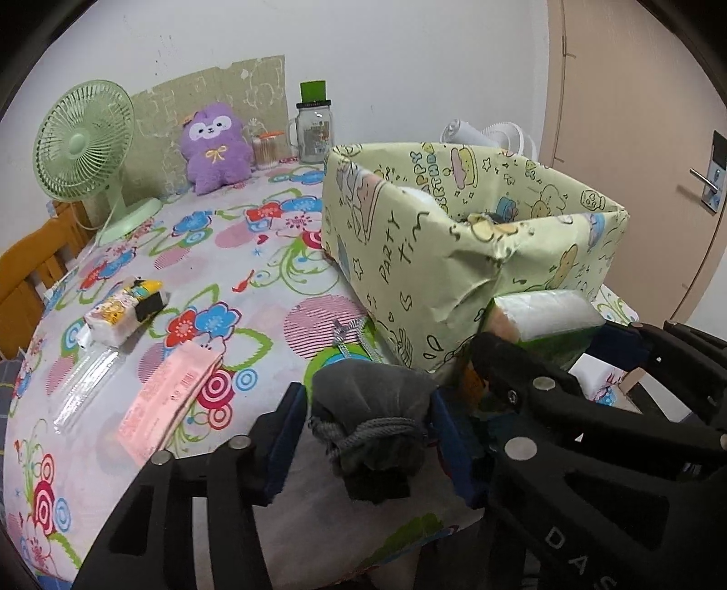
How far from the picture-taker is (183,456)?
119mm

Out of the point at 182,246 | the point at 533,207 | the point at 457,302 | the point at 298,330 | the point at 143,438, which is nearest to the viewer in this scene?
the point at 457,302

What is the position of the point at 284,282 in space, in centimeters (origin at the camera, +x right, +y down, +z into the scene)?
(-6.9, -3.0, 22.8)

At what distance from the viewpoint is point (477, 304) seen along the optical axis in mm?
97

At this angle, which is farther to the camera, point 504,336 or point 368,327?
point 368,327

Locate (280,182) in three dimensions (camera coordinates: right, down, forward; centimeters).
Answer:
(-15.4, -24.1, 44.0)

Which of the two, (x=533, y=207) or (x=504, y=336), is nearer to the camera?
(x=504, y=336)

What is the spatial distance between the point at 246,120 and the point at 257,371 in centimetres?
63.5

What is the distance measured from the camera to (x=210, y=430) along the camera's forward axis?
13.4 centimetres

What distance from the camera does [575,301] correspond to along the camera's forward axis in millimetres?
98

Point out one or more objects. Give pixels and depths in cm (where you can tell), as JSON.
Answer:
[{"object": "pink pack", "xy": [168, 399], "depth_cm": 13.5}, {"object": "cartoon-printed tissue pack", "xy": [123, 310]}, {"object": "desk", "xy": [273, 522], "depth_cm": 10.1}, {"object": "clear plastic sleeve", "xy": [84, 385]}, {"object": "grey drawstring pouch", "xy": [368, 408], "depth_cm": 10.6}]

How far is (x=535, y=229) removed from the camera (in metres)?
0.086

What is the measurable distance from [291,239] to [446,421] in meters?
0.252

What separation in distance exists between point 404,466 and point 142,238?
0.482m

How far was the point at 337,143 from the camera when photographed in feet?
2.100

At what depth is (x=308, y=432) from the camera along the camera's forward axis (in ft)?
0.448

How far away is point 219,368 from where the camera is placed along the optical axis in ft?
0.543

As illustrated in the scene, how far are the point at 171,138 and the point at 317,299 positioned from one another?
2.009ft
